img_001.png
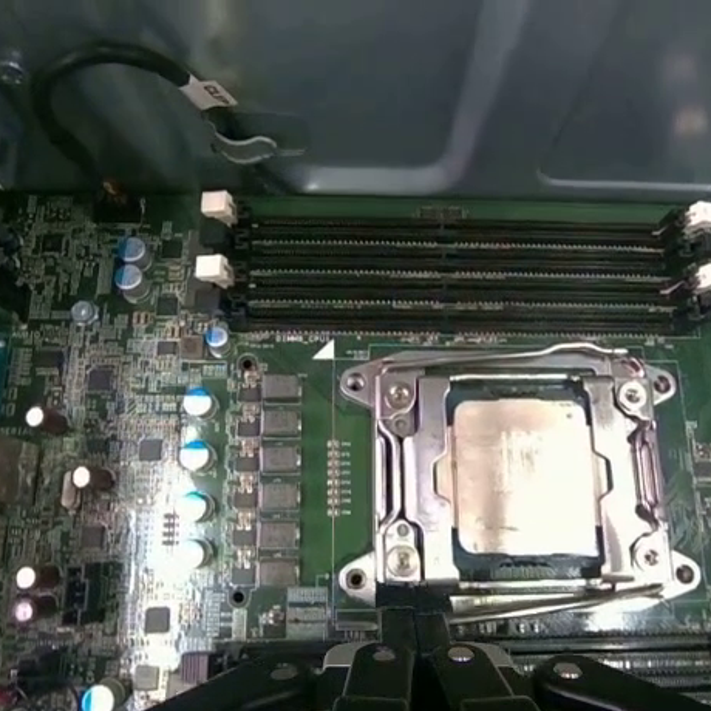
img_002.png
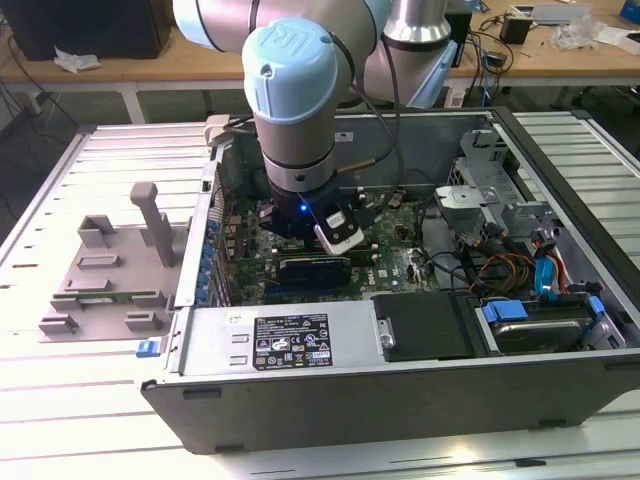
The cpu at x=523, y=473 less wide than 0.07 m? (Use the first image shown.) Yes
